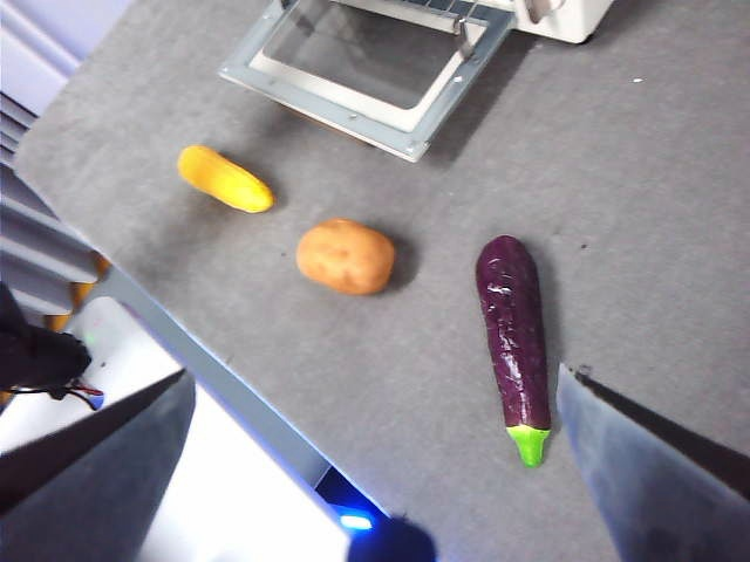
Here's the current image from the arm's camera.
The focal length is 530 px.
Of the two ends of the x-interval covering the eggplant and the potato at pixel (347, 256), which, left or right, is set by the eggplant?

right

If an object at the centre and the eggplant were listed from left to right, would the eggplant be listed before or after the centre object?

after

